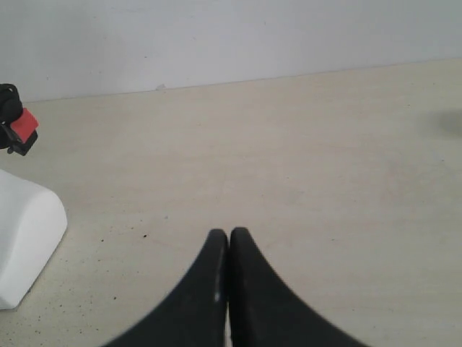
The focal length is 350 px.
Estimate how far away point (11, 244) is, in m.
0.320
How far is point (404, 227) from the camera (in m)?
0.340
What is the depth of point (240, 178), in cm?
43.7
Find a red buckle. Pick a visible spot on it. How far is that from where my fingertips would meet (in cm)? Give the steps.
Where the fingertips would meet: at (228, 252), depth: about 12.0 cm
Red buckle: at (24, 126), depth: about 32.0 cm
Ahead = object depth - fingertip depth = 32.0 - 12.0 = 20.0 cm
Right of the fingertips: about -18.2 cm
Down from the fingertips: about -6.1 cm
Straight-line distance = sqrt(ahead^2 + right^2 + down^2) = sqrt(20.0^2 + (-18.2)^2 + (-6.1)^2) = 27.7 cm
